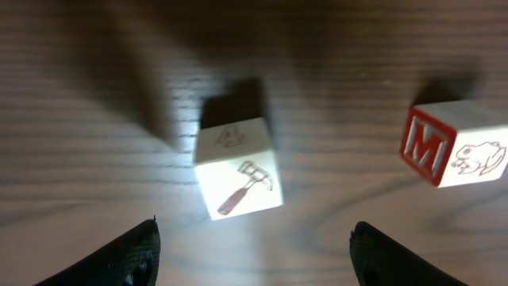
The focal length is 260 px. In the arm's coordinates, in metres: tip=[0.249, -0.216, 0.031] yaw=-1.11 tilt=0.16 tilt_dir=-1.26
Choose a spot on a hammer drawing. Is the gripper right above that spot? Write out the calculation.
Hammer drawing: at (233, 200)
Spot straight below the gripper: (249, 213)
Gap right in the image ≈ -0.005 m
Gap up in the image ≈ 0.007 m
Image right, in the arm's axes = (cos(yaw), sin(yaw)) = (cos(-1.11), sin(-1.11)) = (0.445, -0.896)
Image up, in the arm's axes = (-sin(yaw), cos(yaw)) = (0.896, 0.445)
Move = gap right * image right + gap up * image up = -0.005 * (0.445, -0.896) + 0.007 * (0.896, 0.445) = (0.004, 0.008) m
Goal = tip + move = (0.249, -0.216) + (0.004, 0.008) = (0.253, -0.208) m
Length of the move = sqrt(0.004^2 + 0.008^2) = 0.009 m
Lined up (within 0.02 m)? 0.009 < 0.02, so yes
